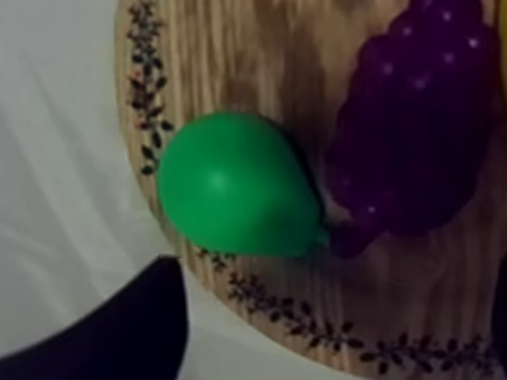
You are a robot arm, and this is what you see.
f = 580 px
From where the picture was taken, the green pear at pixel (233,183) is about 25 centimetres away.
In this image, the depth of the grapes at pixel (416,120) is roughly 23 centimetres.
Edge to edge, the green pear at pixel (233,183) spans 8 centimetres.
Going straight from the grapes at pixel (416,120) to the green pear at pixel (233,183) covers 8 centimetres.
